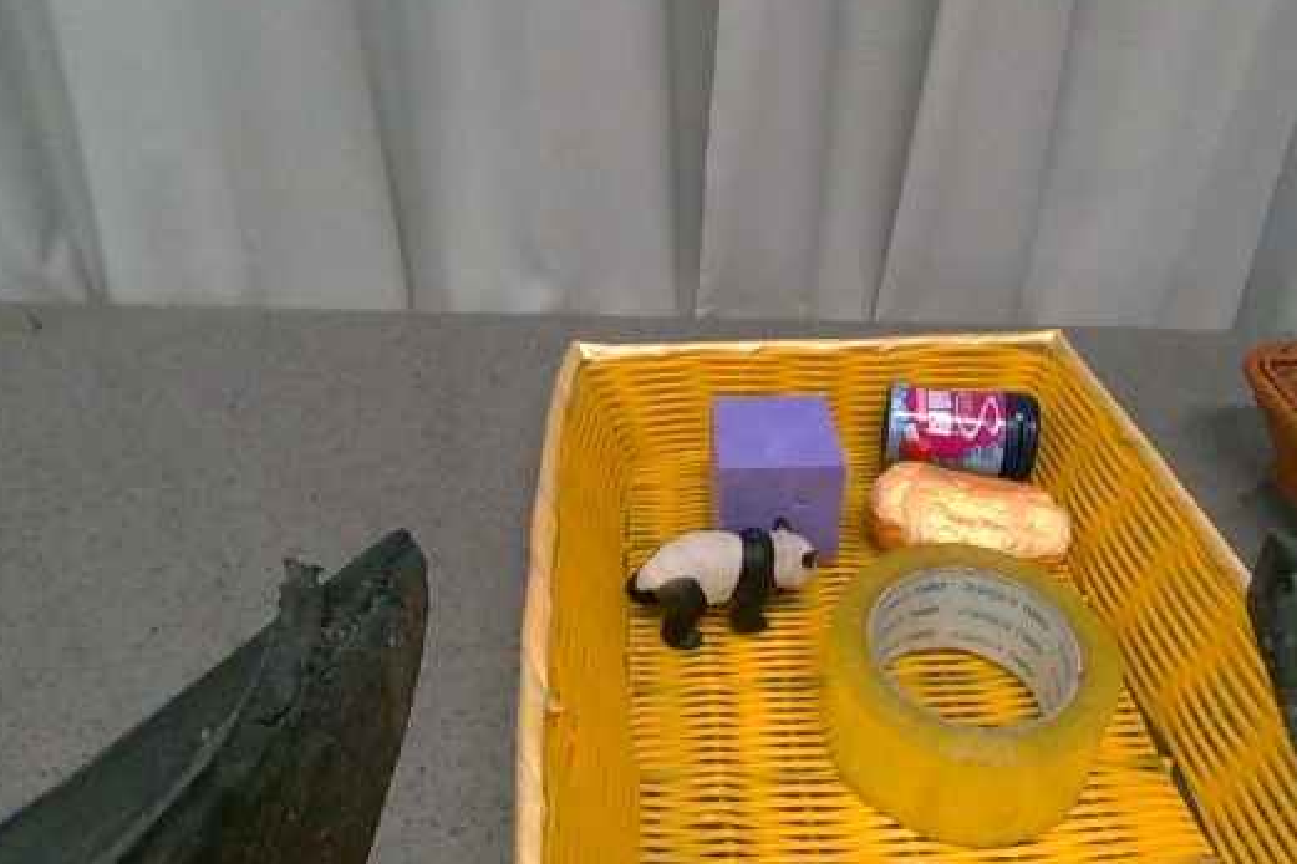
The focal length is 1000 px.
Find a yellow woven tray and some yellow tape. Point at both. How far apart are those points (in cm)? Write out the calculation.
Yellow woven tray: at (680, 773), depth ~ 38.6 cm
Yellow tape: at (969, 785), depth ~ 34.6 cm
Difference across the image ~ 10.4 cm
Depth difference = 38.6 - 34.6 = 4.0 cm
Straight-line distance = sqrt(difference across the image**2 + depth difference**2) = sqrt(10.4**2 + 4.0**2) = 11.1 cm
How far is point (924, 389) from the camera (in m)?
0.531
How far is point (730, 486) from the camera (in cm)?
45.2
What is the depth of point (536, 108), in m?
0.610
